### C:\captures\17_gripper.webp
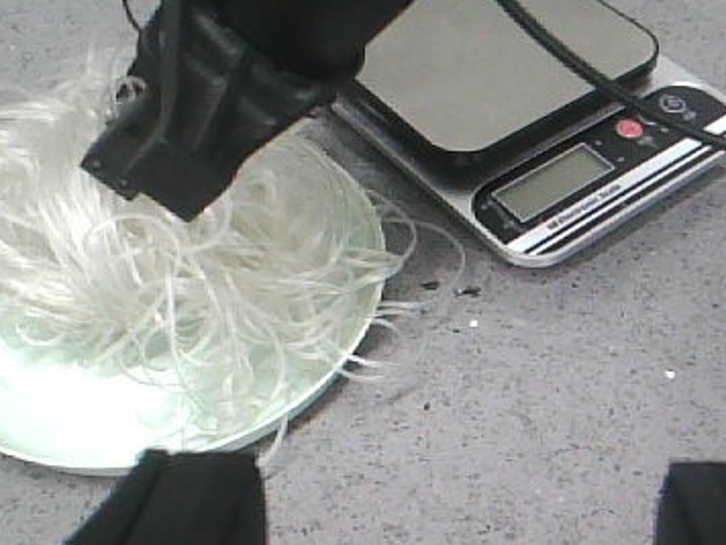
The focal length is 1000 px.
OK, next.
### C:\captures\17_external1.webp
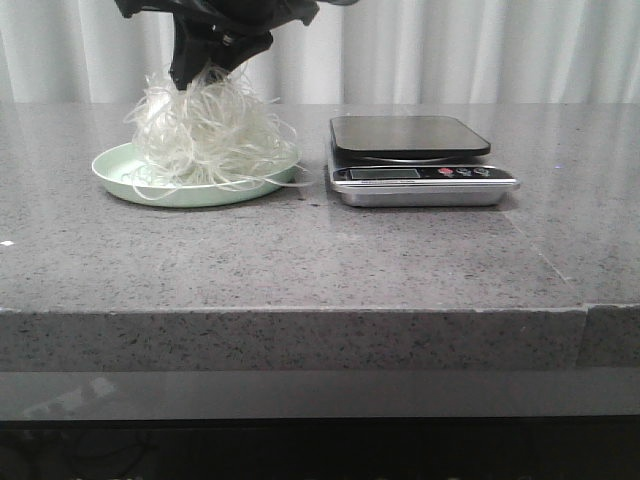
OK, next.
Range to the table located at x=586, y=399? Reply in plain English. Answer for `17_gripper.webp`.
The distance from the camera to the table located at x=586, y=399 is 37.4 cm.
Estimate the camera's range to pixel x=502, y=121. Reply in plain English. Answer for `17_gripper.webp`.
Measured from the camera, pixel x=502, y=121 is 43.4 cm away.
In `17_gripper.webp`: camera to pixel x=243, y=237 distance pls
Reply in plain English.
From the look of it, pixel x=243, y=237 is 35.4 cm from the camera.
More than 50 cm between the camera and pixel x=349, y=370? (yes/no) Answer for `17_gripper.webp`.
no
